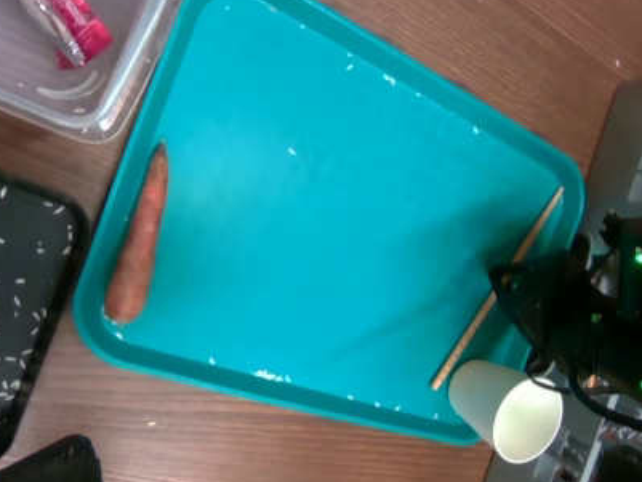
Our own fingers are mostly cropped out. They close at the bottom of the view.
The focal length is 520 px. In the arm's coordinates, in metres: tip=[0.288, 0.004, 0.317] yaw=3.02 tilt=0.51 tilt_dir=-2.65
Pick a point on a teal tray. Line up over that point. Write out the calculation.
Teal tray: at (364, 188)
Spot straight below the gripper: (167, 255)
Offset right in the picture: about 0.161 m
Offset up in the picture: about 0.051 m
Picture right, in the arm's axes = (cos(yaw), sin(yaw)) = (cos(3.02), sin(3.02)) = (-0.993, 0.121)
Picture up, in the arm's axes = (-sin(yaw), cos(yaw)) = (-0.121, -0.993)
Move = offset right * picture right + offset up * picture up = 0.161 * (-0.993, 0.121) + 0.051 * (-0.121, -0.993) = (-0.166, -0.031) m
Target = tip + move = (0.288, 0.004) + (-0.166, -0.031) = (0.122, -0.027) m
Length of the move = sqrt((-0.166)^2 + (-0.031)^2) = 0.169 m
Lined up before the move (within 0.02 m)? 0.169 >= 0.02, so no
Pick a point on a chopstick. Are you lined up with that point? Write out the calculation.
Chopstick: at (449, 365)
Spot straight below the gripper: (167, 255)
Offset right in the picture: about 0.253 m
Offset up in the picture: about -0.118 m
Picture right, in the arm's axes = (cos(yaw), sin(yaw)) = (cos(3.02), sin(3.02)) = (-0.993, 0.121)
Picture up, in the arm's axes = (-sin(yaw), cos(yaw)) = (-0.121, -0.993)
Move = offset right * picture right + offset up * picture up = 0.253 * (-0.993, 0.121) + (-0.118) * (-0.121, -0.993) = (-0.237, 0.148) m
Target = tip + move = (0.288, 0.004) + (-0.237, 0.148) = (0.051, 0.152) m
Length of the move = sqrt((-0.237)^2 + 0.148^2) = 0.279 m
Lined up (within 0.02 m)? 0.279 >= 0.02, so no
